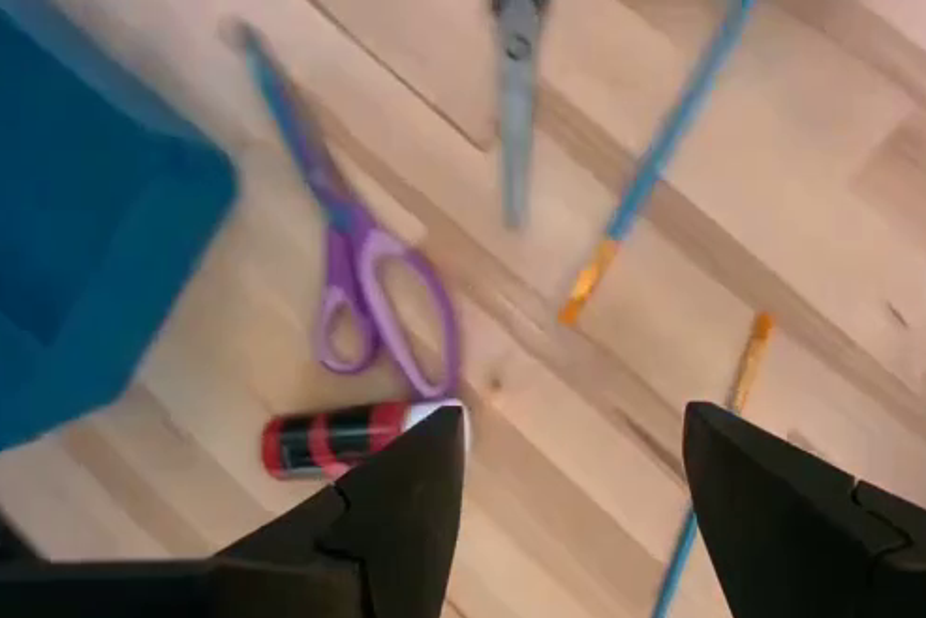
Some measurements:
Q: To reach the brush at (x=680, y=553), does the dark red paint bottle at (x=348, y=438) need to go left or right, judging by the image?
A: right
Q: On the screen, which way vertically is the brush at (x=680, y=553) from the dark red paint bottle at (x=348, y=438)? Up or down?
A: down
